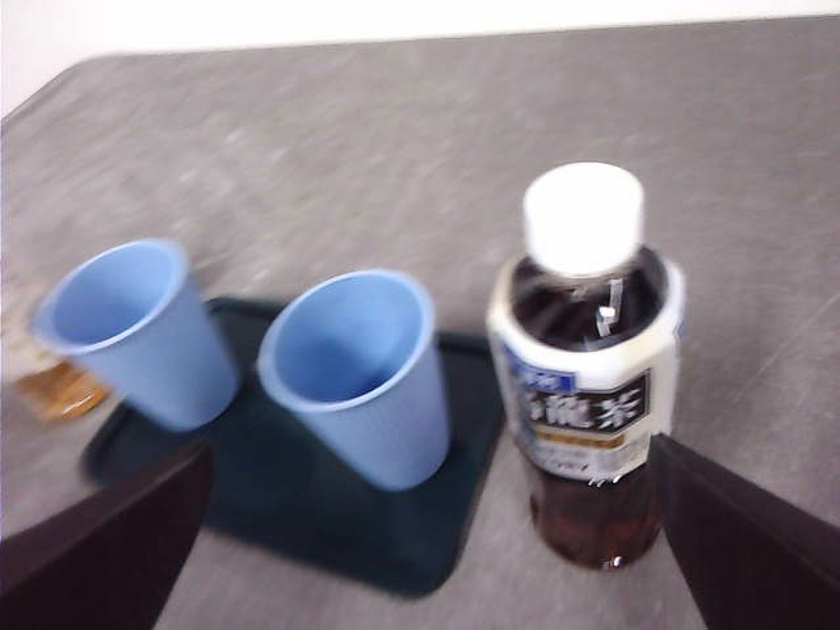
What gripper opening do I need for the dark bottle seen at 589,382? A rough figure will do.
The dark bottle seen at 589,382: about 0.06 m.
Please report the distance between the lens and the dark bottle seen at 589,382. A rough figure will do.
Estimated at 0.18 m.
